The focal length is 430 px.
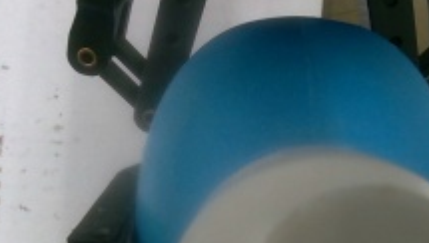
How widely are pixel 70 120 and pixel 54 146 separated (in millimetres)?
22

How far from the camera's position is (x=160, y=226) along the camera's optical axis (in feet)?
0.221

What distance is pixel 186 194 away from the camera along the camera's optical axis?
0.199ft

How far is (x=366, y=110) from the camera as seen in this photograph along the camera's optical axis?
0.060 m

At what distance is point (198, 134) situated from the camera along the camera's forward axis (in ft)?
0.205

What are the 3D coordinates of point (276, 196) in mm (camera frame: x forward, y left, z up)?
(50, -7, -9)

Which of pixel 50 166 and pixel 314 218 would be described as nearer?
pixel 314 218

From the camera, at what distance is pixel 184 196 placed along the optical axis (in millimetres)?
61

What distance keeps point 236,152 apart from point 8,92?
0.305 meters

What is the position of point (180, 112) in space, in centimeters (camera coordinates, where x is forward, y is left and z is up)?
(6.8, 0.5, 0.1)

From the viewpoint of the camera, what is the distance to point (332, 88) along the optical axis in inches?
2.38

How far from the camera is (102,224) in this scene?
7.4 cm

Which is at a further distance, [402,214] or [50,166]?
[50,166]

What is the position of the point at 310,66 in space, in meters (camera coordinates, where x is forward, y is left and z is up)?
(0.063, -0.014, 0.008)

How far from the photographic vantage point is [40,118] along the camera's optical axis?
32.1 centimetres

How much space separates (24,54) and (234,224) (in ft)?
1.024

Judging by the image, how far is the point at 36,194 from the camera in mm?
317

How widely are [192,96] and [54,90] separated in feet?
0.914

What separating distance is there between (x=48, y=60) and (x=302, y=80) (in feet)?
0.972

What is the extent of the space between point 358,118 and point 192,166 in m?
0.024
